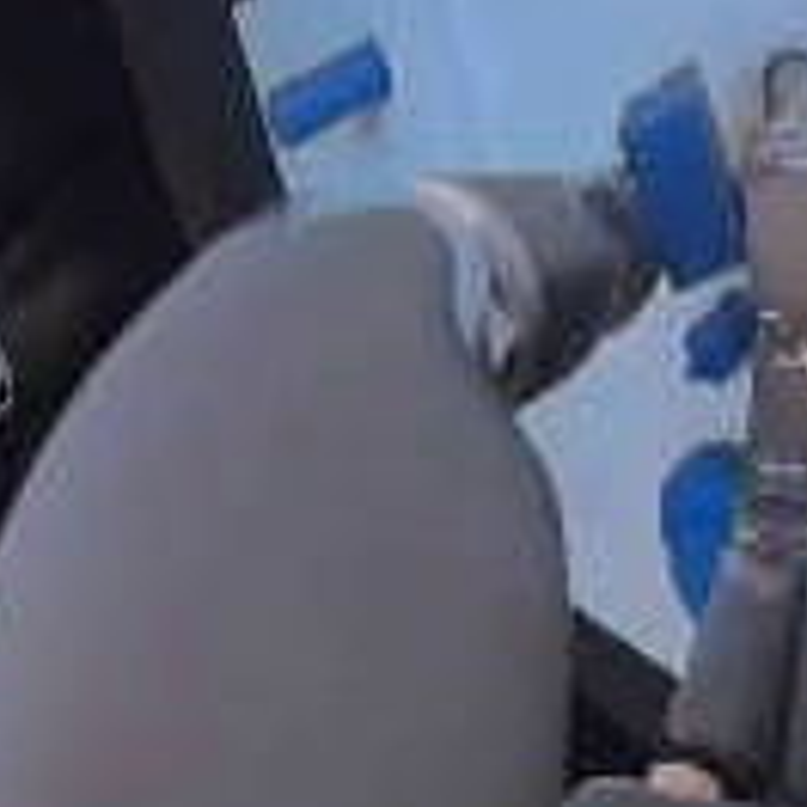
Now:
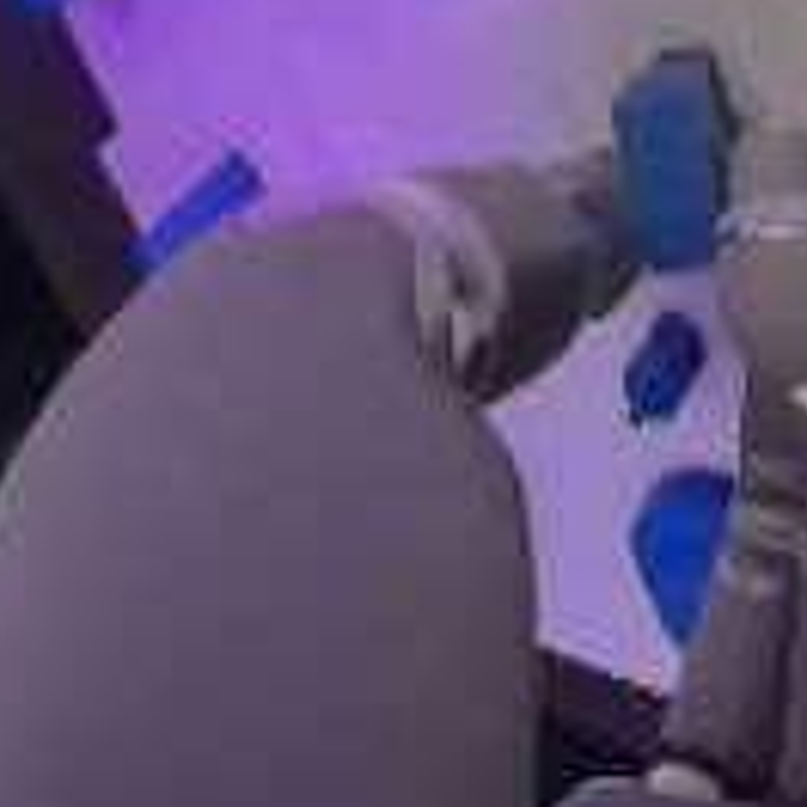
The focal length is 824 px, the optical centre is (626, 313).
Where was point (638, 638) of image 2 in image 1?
[659, 610]
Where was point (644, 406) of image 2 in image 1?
[701, 363]
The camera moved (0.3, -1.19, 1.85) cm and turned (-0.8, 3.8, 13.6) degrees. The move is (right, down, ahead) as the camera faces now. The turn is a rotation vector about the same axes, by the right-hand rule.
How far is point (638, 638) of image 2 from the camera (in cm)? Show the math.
Same point in image 1: (659, 610)
Lens distortion: too large to triangulate
Depth by eye ≈ 26.7 cm
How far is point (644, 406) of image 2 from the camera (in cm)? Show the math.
Same point in image 1: (701, 363)
Lens distortion: too large to triangulate
Depth by eye ≈ 16.8 cm
